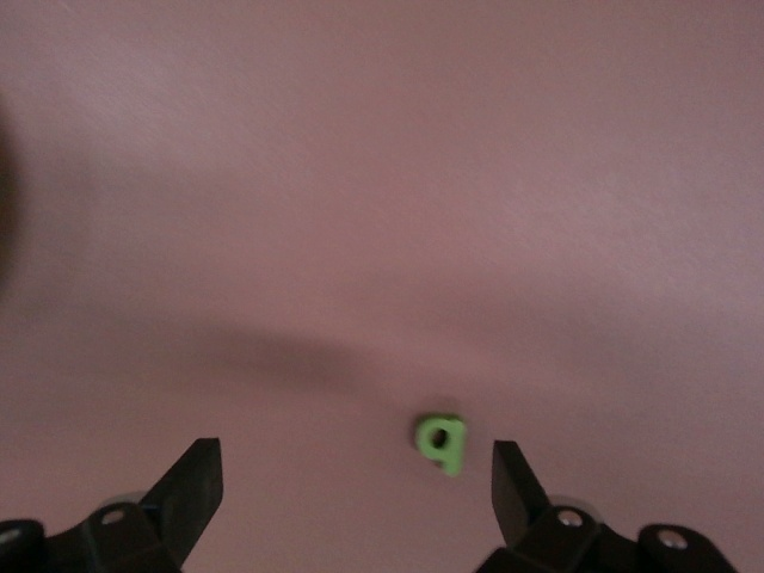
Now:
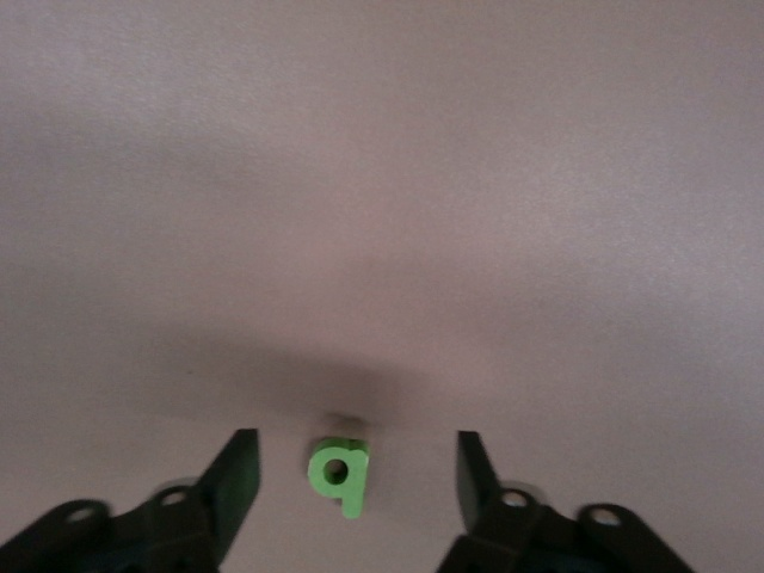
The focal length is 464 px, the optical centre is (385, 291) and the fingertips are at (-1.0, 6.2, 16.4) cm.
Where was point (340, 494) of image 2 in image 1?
[442, 457]
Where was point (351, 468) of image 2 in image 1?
[450, 435]
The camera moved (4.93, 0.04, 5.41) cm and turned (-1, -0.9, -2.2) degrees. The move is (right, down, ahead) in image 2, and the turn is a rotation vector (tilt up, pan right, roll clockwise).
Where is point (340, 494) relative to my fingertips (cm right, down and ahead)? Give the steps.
Same point in image 1: (442, 457)
Lens distortion: small
Without the rotation = (442, 457) rotated by (1, 0.9, 2.2) degrees = (443, 450)
Shift in x = 443 - 340 = 103 px
Pixels from centre = 443 - 385 = 58 px
Depth = (focal length · move right - pixels from centre · move ahead) / shift = (464 · 4.93 - 58 · 5.41) / 103 = (2287.52 - 313.78) / 103 = 1973.74 / 103 = 19.2 cm
Right of the camera = (x - centre x) · depth / focal length = (340 - 385) · 19.2 / 464 = -1.9 cm
Down from the camera = (y - centre y) · depth / focal length = (494 - 291) · 19.2 / 464 = 8.4 cm
From the fingertips = (right, down, depth) - fingertips = (-1.9, 8.4, 19.2) - (-1.0, 6.2, 16.4) = (-0.9, 2.2, 2.8) cm
Between the fingers? no
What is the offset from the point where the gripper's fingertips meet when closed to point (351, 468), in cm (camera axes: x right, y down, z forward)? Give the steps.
Same point in image 1: (450, 435)
Lens distortion: small
Without the rotation = (450, 435) rotated by (1, 0.9, 2.2) degrees = (452, 429)
Shift in x = 452 - 351 = 101 px
Pixels from centre = 452 - 385 = 67 px
Depth = (focal length · move right - pixels from centre · move ahead) / shift = (464 · 4.93 - 67 · 5.41) / 101 = (2287.52 - 362.47) / 101 = 1925.05 / 101 = 19.1 cm
Right of the camera = (x - centre x) · depth / focal length = (351 - 385) · 19.1 / 464 = -1.4 cm
Down from the camera = (y - centre y) · depth / focal length = (468 - 291) · 19.1 / 464 = 7.3 cm
From the fingertips = (right, down, depth) - fingertips = (-1.4, 7.3, 19.1) - (-1.0, 6.2, 16.4) = (-0.4, 1.1, 2.7) cm
Between the fingers? no
